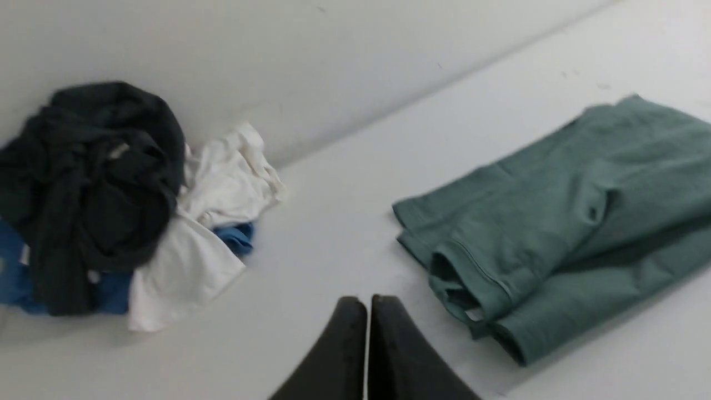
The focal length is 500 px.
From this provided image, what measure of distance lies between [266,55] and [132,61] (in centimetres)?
16.0

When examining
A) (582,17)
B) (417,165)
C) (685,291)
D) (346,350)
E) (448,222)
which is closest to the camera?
(346,350)

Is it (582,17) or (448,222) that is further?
(582,17)

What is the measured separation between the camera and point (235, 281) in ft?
1.928

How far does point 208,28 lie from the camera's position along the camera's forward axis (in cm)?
60.2

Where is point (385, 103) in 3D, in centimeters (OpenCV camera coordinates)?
(4.4, -15.9, 77.6)

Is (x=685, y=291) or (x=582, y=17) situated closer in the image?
(x=685, y=291)

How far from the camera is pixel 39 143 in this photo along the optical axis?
1.754ft

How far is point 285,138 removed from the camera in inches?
29.01

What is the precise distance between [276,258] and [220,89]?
236 millimetres

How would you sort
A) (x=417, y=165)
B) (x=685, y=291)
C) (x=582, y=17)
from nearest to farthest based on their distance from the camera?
1. (x=685, y=291)
2. (x=417, y=165)
3. (x=582, y=17)

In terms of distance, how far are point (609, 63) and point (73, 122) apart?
0.705 m

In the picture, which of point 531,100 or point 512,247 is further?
point 531,100

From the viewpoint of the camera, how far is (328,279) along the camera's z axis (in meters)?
0.544

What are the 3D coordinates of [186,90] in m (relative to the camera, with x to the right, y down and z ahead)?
(-0.216, -0.147, 0.635)

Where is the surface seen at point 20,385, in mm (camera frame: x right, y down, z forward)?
(-371, 197, 552)

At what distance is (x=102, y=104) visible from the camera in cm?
57.8

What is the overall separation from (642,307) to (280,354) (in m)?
0.320

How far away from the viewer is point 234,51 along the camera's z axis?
631 mm

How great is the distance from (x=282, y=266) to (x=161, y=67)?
28.1 centimetres

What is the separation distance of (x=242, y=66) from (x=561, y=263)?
450mm

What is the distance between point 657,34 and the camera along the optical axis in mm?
748

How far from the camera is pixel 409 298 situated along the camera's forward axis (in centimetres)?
49.1
